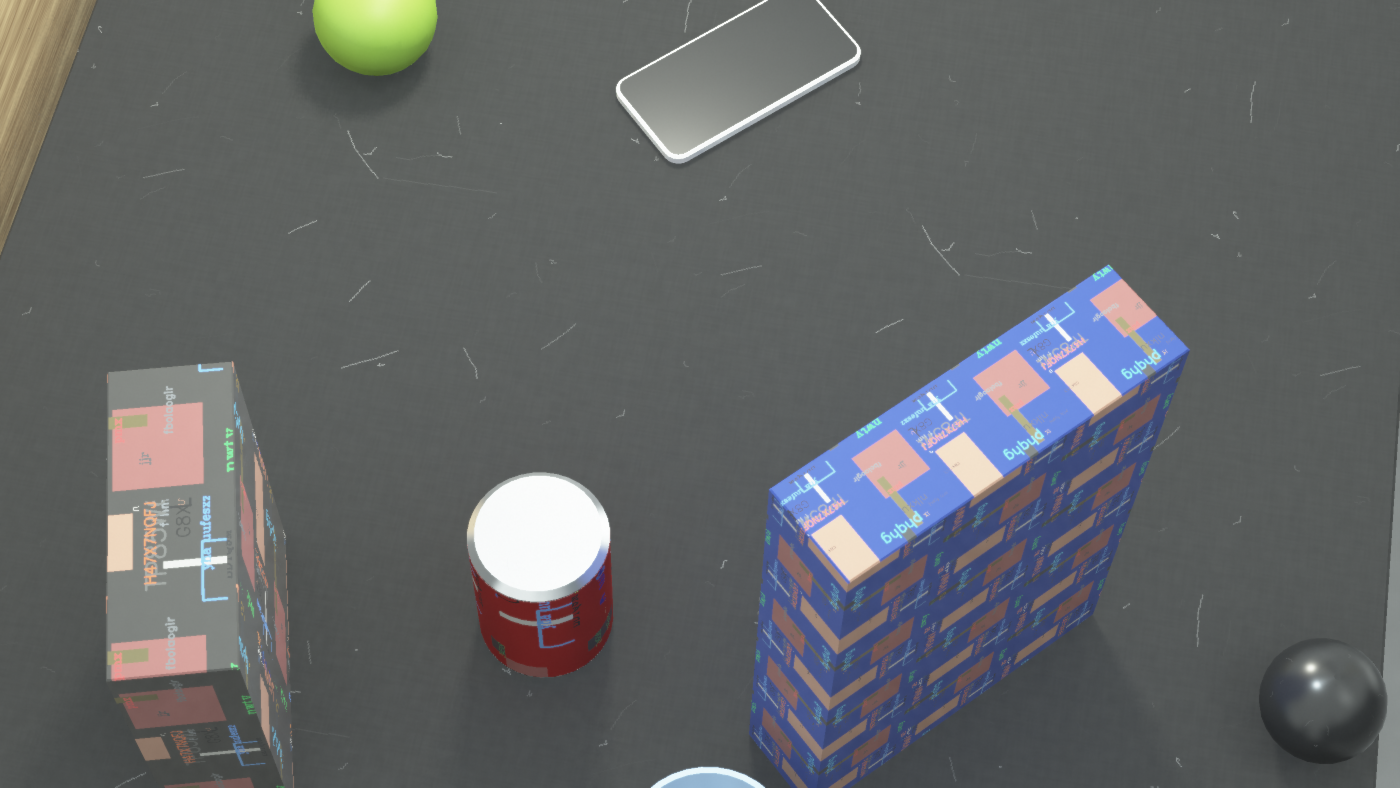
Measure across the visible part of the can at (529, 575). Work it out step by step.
Real size: about 7.2 cm
Opposite edges: (472, 578), (611, 572)
Size in the image = sqrt((611 - 472)^2 + (578 - 572)^2) = 139 px
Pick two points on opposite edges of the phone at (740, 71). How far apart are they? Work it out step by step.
Real size: about 14.6 cm
Opposite edges: (641, 128), (834, 18)
Size in the image = sqrt((834 - 641)^2 + (128 - 18)^2) = 222 px
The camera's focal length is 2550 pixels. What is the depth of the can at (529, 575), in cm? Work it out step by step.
Distance = focal length * real size / size in the image = 2550 * 7.2 / 139 = 132.1 cm
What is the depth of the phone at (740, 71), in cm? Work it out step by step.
Distance = focal length * real size / size in the image = 2550 * 14.6 / 222 = 167.7 cm
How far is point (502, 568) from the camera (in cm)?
130.5
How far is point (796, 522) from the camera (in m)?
1.111
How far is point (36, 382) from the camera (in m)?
1.478
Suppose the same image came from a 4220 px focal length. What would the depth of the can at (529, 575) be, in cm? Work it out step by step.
Distance = focal length * real size / size in the image = 4220 * 7.2 / 139 = 218.6 cm
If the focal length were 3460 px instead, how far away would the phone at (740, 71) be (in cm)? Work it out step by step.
Distance = focal length * real size / size in the image = 3460 * 14.6 / 222 = 227.5 cm
